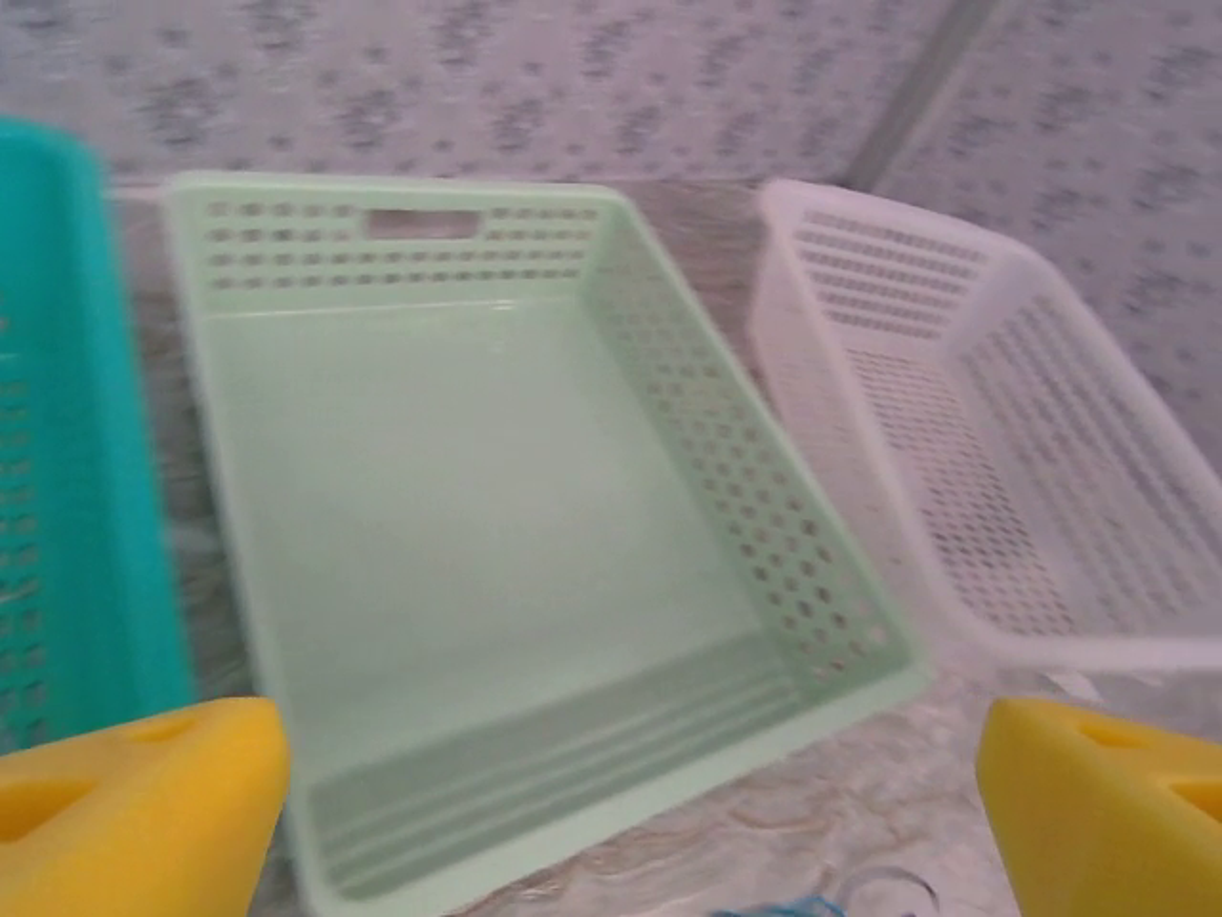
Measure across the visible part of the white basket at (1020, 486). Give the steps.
Actual size ≈ 35.3 cm
Opposite edges: (799, 184), (1154, 668)
Size in pixels = √((1154 − 799)² + (668 − 184)²) = 600 px
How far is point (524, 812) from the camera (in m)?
0.305
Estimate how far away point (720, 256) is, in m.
0.622
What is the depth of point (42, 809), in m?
0.072
